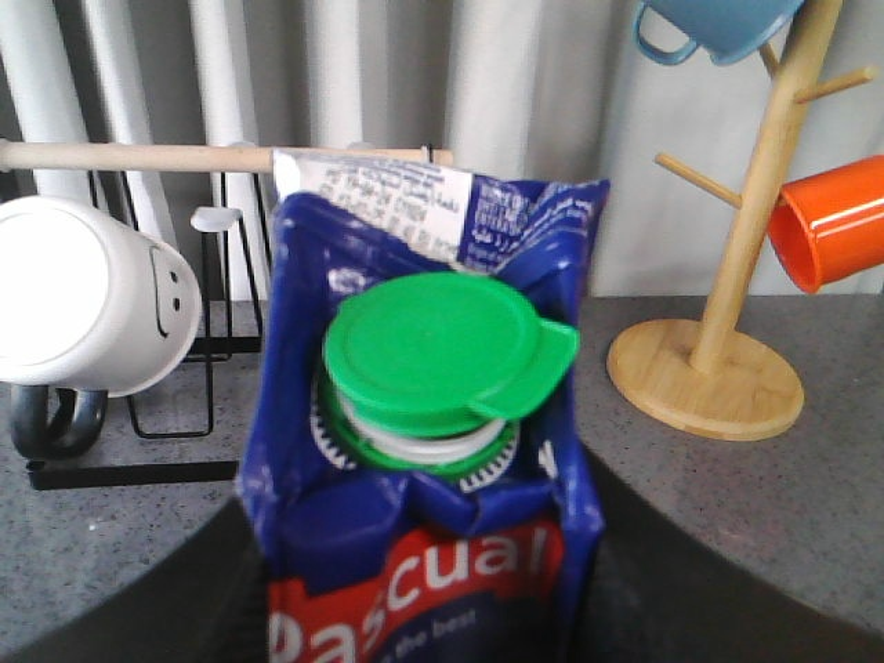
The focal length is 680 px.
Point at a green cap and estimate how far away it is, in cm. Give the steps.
Location: (437, 352)
Edge pixels: (330, 375), (570, 327)
Apparent size = √((570 - 330)² + (375 - 327)²) = 245 px
Actual size ≈ 3.2 cm
Distance from the camera = focal length · actual size / apparent size = 680 · 3.2 / 245 = 8.9 cm
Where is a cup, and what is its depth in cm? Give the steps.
Location: (826, 221)
Edge pixels: (819, 174), (850, 273)
Apparent size = √((850 - 819)² + (273 - 174)²) = 104 px
Actual size ≈ 6.4 cm
Distance from the camera = focal length · actual size / apparent size = 680 · 6.4 / 104 = 41.8 cm
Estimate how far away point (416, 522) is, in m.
0.09
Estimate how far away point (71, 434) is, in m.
0.34
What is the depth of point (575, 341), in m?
0.09
